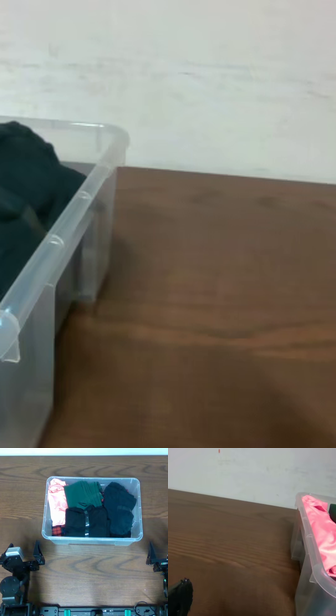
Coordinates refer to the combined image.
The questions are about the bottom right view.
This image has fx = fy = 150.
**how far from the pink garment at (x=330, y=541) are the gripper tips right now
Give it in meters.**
0.179 m

